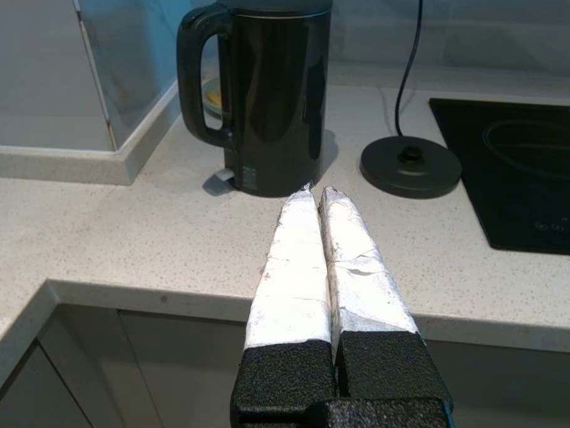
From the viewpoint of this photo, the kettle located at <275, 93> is 18 inches away.
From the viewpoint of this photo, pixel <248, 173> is 21 inches away.
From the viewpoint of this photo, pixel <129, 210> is 20 inches away.
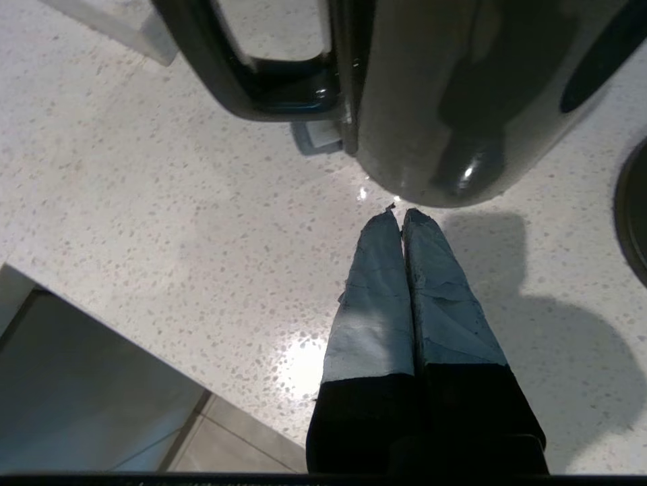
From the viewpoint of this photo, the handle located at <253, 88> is 8 inches away.
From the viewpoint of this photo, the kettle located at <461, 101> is 6 inches away.
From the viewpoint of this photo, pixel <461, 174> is 9 inches away.
